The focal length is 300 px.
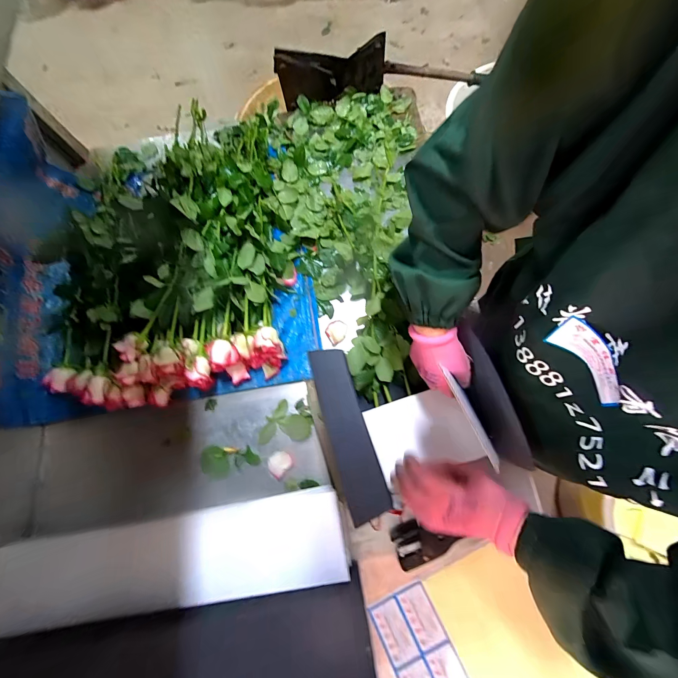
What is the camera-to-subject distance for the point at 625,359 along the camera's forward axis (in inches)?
9.47

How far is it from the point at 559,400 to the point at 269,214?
637mm

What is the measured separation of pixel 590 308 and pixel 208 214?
2.202 feet

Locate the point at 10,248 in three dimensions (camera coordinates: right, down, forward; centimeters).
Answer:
(-65.3, -18.1, 60.6)

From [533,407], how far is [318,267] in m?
0.463

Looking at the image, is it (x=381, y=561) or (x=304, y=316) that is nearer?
(x=381, y=561)

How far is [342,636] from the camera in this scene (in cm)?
49.8

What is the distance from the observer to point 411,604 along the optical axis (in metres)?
0.484

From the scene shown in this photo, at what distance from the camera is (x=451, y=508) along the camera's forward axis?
0.378 meters

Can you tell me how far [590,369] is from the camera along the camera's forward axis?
0.943 ft

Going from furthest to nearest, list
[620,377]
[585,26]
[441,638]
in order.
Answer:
[441,638] > [620,377] > [585,26]

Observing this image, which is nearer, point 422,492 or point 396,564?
point 422,492

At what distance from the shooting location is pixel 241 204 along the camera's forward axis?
0.656 metres

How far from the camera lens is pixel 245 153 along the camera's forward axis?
0.725 metres

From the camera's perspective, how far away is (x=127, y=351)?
1.794 ft

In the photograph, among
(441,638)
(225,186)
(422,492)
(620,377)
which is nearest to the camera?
(620,377)

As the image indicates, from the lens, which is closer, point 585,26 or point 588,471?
point 585,26

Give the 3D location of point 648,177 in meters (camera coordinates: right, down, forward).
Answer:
(0.183, -0.095, 0.180)

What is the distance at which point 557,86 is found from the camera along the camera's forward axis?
22.2cm

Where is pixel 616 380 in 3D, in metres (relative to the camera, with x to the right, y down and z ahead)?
(0.227, 0.034, 0.250)

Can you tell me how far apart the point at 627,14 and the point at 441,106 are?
1.882 m

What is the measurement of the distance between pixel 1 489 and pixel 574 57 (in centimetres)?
100.4

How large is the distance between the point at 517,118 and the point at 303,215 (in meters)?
0.498
